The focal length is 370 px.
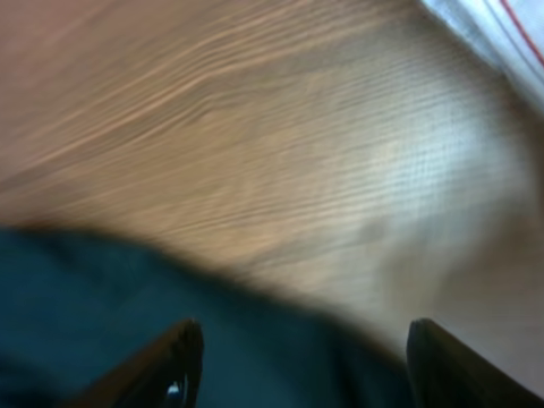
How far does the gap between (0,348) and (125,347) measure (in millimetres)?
129

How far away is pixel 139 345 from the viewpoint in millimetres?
257

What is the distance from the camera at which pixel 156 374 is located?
0.227ft

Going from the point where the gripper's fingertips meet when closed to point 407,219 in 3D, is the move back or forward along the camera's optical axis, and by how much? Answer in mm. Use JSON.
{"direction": "forward", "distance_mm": 77}

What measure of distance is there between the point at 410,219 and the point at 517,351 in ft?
0.240

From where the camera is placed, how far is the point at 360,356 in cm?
18.5

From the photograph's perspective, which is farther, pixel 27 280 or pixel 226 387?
pixel 27 280

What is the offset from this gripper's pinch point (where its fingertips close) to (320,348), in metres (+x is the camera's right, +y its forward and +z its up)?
(0.018, 0.100, -0.043)

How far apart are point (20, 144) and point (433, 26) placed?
324mm

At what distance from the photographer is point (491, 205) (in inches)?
6.03

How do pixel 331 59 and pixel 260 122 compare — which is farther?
pixel 260 122

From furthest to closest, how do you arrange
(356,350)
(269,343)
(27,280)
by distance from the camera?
(27,280) > (269,343) > (356,350)

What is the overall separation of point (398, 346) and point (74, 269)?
0.231 metres

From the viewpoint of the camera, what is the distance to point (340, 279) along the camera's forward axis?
0.189m

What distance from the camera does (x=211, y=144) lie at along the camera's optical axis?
0.226 meters

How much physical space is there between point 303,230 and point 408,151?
0.068 metres

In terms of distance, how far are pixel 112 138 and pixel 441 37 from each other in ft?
0.716

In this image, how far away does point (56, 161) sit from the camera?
29.8 centimetres

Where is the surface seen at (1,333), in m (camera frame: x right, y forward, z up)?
(-0.217, 0.315, -0.105)

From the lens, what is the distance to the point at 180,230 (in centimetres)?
24.0

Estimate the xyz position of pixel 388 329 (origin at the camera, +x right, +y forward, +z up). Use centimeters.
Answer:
(5.8, 17.8, -6.2)

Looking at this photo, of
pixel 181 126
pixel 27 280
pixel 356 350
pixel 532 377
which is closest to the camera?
pixel 532 377

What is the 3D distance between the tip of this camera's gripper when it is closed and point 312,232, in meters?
0.104

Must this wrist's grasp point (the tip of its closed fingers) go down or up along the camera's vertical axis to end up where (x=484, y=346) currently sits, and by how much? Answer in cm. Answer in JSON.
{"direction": "down", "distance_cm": 3.0}

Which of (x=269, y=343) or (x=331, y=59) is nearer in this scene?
(x=331, y=59)

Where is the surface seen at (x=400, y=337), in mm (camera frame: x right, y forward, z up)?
(63, 176, -65)

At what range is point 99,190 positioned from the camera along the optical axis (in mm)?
276
